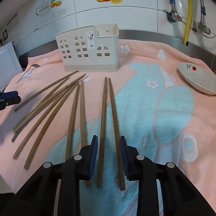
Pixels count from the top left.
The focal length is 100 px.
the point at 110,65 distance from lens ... 10.7 inches
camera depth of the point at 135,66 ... 11.9 inches
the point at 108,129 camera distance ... 6.1 inches
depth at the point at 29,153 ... 5.0 inches
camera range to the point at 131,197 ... 3.3 inches
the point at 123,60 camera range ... 13.5 inches
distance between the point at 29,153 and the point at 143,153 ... 7.3 inches
